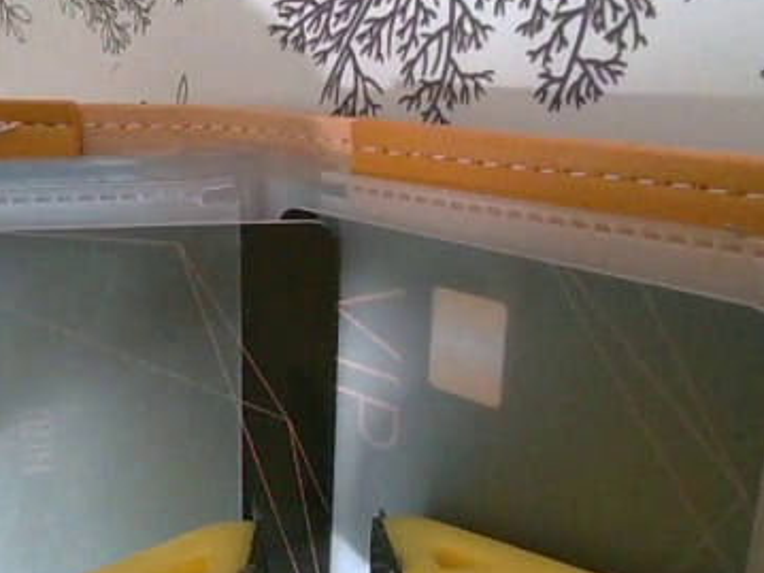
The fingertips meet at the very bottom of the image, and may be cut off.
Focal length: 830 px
The straight-line distance between the gripper tips and the dark grey VIP card @ (575, 416) is 35 millimetres.
